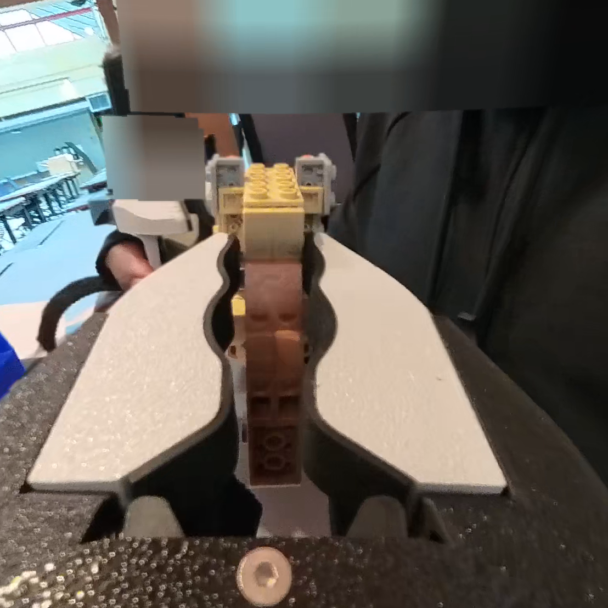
Operator: distance from camera to the spot at pixel (109,239)? Roughly is fine. Answer in a sentence.
Robot: The z-distance from the camera to the spot at pixel (109,239) is 22cm.
Operator: I want the one farther from the camera, the spot at pixel (242,370) or the spot at pixel (397,350). Answer in a sentence.
Robot: For the spot at pixel (242,370) versus the spot at pixel (397,350), the deeper object is the spot at pixel (242,370).
Operator: How far is the spot at pixel (401,461) to the spot at pixel (242,370)? Roughly is fine. Answer in a sentence.
Robot: From the spot at pixel (401,461) to the spot at pixel (242,370) it is 11cm.
Operator: Quick one: depth of the spot at pixel (127,494)? Roughly is fine. Answer in a sentence.
Robot: The depth at the spot at pixel (127,494) is 6cm.
